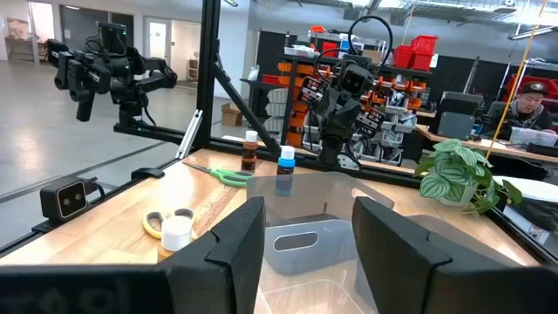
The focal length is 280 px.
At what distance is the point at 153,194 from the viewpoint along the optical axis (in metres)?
0.512

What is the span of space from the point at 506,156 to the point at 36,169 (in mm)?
3846

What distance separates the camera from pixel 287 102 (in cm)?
283.4

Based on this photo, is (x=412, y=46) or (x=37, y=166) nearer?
(x=412, y=46)

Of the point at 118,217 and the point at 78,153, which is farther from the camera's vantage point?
the point at 78,153

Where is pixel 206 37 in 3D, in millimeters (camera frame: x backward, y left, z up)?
(-715, 185, 310)

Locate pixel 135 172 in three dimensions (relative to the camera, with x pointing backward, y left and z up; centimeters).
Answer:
(-57.6, 29.5, -2.9)

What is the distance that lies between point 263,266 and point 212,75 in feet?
1.800

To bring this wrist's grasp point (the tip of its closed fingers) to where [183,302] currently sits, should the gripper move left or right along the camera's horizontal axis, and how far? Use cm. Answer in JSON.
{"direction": "left", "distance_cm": 2.4}

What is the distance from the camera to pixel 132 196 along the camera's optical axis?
49.1cm

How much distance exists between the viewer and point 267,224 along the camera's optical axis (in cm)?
46.0

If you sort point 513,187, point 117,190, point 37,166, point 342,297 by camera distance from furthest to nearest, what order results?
point 37,166
point 513,187
point 117,190
point 342,297

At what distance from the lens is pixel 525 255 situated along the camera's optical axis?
0.482m

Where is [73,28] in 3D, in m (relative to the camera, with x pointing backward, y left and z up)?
(-4.537, 3.344, 2.118)

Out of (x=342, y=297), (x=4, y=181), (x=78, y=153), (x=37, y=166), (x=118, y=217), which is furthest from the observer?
(x=78, y=153)

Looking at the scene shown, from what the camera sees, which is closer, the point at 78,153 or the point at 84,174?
the point at 84,174

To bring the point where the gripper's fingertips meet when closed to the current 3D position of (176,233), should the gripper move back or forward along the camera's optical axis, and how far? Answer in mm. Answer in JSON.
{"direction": "forward", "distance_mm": 141}

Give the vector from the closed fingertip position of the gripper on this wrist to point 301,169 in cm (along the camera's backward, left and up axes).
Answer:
(-63.7, -4.9, -1.1)

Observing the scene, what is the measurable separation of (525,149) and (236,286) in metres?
2.706

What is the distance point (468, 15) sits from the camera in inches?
156.29

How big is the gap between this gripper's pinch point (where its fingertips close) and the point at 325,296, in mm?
268

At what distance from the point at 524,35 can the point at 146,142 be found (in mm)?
5269

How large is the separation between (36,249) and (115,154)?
2.988 meters

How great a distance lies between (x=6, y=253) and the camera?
0.328m

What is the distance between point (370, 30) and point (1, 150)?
4.638 m

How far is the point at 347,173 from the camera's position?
2.472 feet

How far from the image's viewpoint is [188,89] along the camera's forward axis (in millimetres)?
4987
